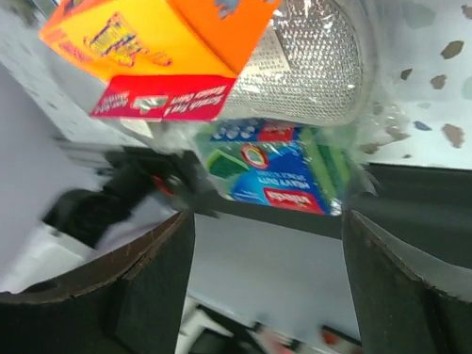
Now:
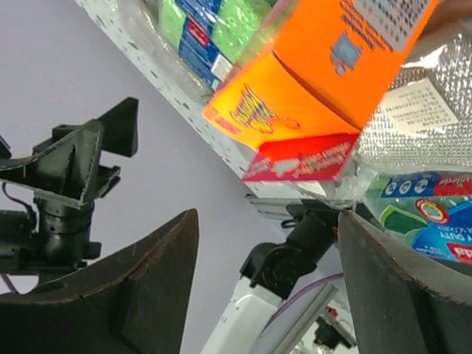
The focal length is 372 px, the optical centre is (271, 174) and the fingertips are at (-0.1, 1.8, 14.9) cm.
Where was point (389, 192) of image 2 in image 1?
[218, 137]
